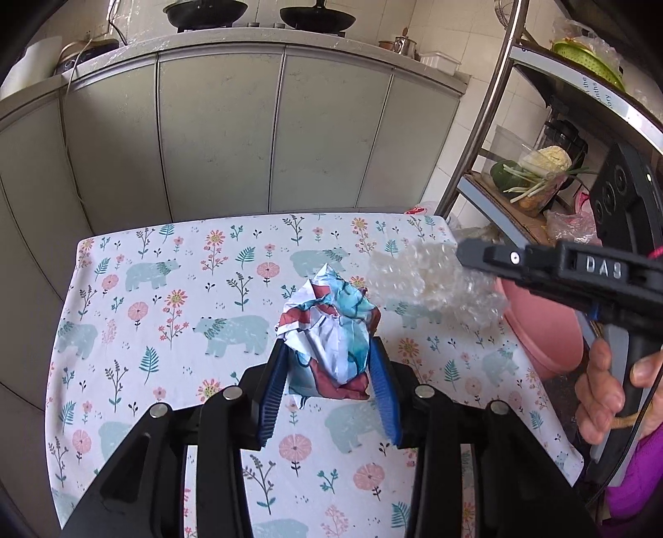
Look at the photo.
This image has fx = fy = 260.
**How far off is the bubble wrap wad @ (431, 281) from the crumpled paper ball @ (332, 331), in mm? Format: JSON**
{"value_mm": 69}

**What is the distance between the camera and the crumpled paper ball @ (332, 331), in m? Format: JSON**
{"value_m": 0.118}

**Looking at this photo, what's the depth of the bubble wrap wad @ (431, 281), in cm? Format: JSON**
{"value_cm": 14.5}

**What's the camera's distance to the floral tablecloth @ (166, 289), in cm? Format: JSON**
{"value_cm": 20.6}

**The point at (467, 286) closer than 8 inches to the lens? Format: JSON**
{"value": true}

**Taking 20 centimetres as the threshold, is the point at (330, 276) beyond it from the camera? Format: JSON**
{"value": false}

